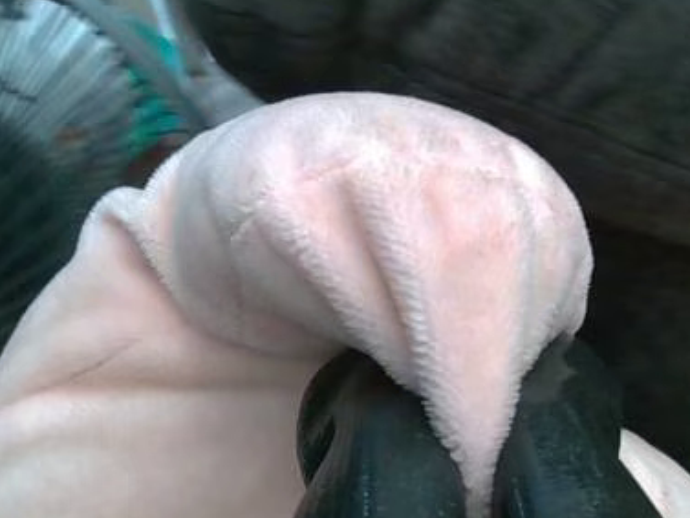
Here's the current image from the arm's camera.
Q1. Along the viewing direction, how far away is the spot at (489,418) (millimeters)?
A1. 66 mm.

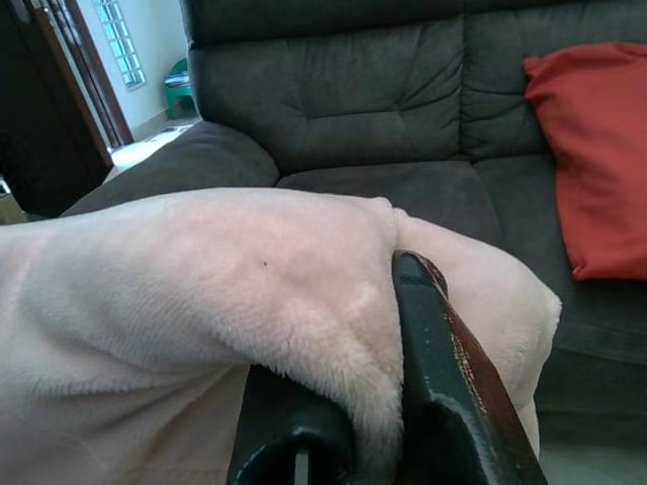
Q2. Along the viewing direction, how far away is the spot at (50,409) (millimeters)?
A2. 84 mm.

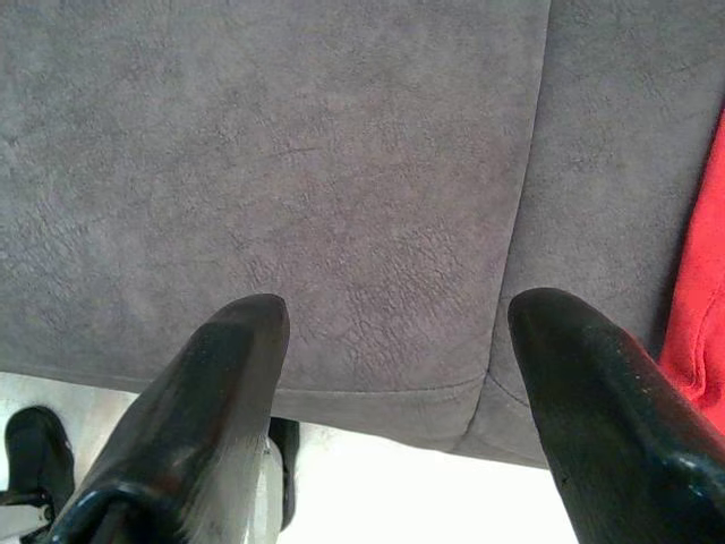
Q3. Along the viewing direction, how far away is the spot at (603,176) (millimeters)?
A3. 237 mm.

